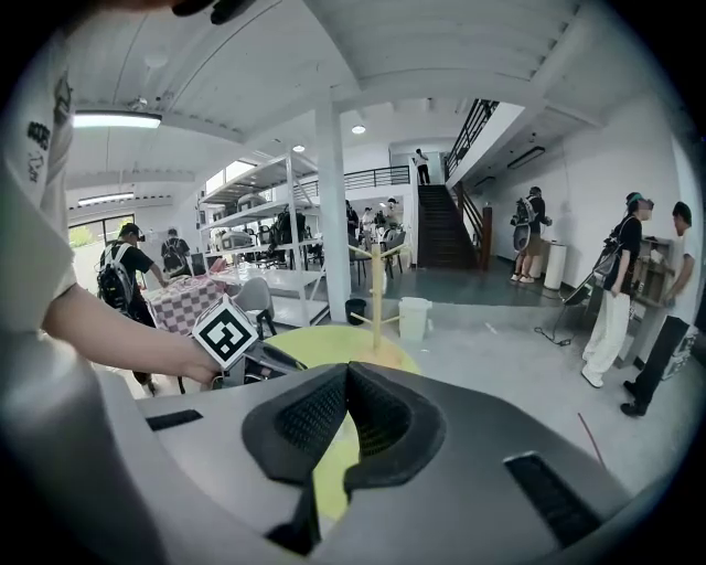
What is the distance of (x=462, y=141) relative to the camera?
3.557m

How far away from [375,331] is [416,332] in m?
1.365

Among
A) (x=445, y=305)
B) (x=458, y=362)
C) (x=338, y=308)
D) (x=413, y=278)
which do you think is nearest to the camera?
(x=458, y=362)

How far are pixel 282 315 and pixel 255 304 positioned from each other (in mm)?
852

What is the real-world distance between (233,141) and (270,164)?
4.674 feet

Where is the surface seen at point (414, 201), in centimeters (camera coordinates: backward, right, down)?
(-307.8, 124.0, -156.7)

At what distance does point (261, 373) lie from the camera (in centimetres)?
21.6

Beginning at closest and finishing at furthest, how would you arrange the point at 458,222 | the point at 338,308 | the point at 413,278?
the point at 338,308 → the point at 413,278 → the point at 458,222

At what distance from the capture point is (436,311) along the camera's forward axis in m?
1.869

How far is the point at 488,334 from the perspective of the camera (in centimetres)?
156.0

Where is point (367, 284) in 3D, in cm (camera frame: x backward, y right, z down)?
(-269.0, 24.5, 8.5)

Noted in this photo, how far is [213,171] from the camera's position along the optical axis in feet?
7.997

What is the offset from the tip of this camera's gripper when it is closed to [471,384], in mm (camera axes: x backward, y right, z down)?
(-951, 979, 813)

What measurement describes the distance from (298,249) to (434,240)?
3562 millimetres

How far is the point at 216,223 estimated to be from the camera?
1.826 metres

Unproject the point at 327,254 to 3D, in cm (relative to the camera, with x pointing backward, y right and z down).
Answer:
(-192.7, -30.2, -28.8)

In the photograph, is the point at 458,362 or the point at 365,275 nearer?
the point at 458,362

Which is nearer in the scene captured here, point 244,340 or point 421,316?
point 244,340

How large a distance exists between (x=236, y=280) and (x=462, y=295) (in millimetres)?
3005

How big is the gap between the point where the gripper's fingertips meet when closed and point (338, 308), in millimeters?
2030

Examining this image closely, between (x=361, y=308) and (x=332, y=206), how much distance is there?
121.6 cm

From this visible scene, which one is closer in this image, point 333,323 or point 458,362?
point 458,362

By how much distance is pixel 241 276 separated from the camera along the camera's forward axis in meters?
2.117

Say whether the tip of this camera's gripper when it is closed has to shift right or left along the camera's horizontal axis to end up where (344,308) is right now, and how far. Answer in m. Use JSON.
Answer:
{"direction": "left", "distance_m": 0.095}

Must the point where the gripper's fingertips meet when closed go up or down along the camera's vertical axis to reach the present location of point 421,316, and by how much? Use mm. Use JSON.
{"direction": "down", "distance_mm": 309}

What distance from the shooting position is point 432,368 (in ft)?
4.304

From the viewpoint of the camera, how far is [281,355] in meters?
0.269
